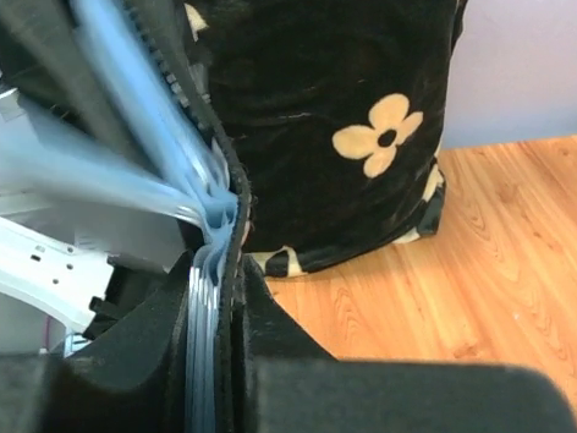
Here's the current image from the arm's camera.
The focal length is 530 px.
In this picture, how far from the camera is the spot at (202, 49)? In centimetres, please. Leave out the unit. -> 44.8
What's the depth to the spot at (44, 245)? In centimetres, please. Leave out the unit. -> 44.3
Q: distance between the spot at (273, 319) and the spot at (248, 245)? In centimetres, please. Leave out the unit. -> 53.3
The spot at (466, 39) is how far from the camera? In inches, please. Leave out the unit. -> 28.2
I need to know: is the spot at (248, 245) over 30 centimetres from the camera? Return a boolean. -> true
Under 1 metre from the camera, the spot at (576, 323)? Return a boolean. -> true
